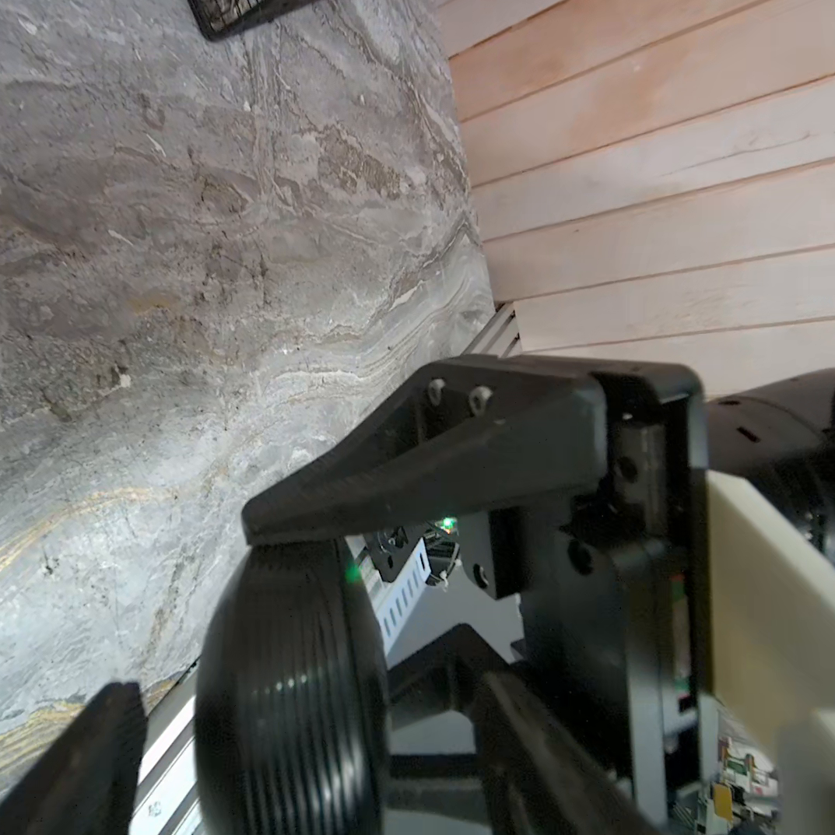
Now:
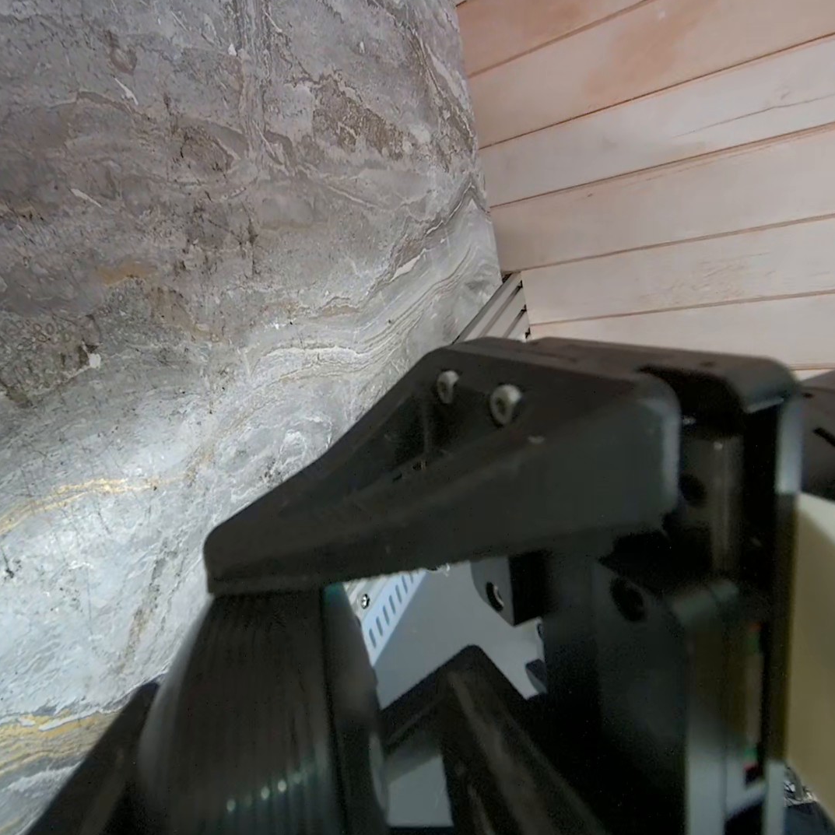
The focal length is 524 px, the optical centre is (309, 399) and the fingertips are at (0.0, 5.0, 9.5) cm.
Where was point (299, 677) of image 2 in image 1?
[324, 600]
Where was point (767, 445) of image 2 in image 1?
[681, 430]
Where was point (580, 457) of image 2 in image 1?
[532, 434]
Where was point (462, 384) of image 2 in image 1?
[448, 388]
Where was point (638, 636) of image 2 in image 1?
[588, 587]
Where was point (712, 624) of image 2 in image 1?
[643, 570]
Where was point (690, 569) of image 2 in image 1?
[628, 531]
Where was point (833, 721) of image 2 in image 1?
[746, 653]
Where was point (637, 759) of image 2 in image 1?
[595, 696]
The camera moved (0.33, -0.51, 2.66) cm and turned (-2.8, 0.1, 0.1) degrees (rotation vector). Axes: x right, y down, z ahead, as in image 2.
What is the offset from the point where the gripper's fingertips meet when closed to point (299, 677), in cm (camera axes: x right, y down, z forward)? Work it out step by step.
In image 1: (324, 600)
Lens distortion: small
With the camera's turn undone = (324, 600) rotated by (2.8, -0.1, -0.1) degrees = (323, 571)
Disparity in y = 571 - 677 = -106 px
Pixels from centre = 571 - 399 = 172 px
Depth = (focal length * move down - pixels from centre * move ahead) / disparity = (524 * (-0.51) - 172 * 2.66) / (-106) = (-267.24 - 457.52) / (-106) = -724.76 / (-106) = 6.8 cm
Right of the camera: about -0.1 cm
Down from the camera: about 3.4 cm
Offset = (right, down, depth) - fingertips = (-0.1, 3.4, 6.8) - (0.0, 5.0, 9.5) = (-0.1, -1.6, -2.7) cm
Would the fingertips close on that exact spot? no
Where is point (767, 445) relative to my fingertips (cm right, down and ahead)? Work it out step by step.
In image 1: (681, 430)
Lens distortion: small
With the camera's turn undone = (681, 430) rotated by (2.8, -0.1, -0.1) degrees = (679, 404)
Disparity in x = 679 - 767 = -88 px
Pixels from centre = 679 - 309 = 370 px
Depth = (focal length * move right - pixels from centre * move ahead) / disparity = (524 * 0.33 - 370 * 2.66) / (-88) = (172.92 - 984.2) / (-88) = -811.28 / (-88) = 9.2 cm
Right of the camera = (x - centre x) * depth / focal length = (767 - 309) * 9.2 / 524 = 8.0 cm
Down from the camera = (y - centre y) * depth / focal length = (445 - 399) * 9.2 / 524 = 0.8 cm
Offset = (right, down, depth) - fingertips = (8.0, 0.8, 9.2) - (0.0, 5.0, 9.5) = (8.0, -4.2, -0.3) cm
Would the fingertips close on that exact spot? no
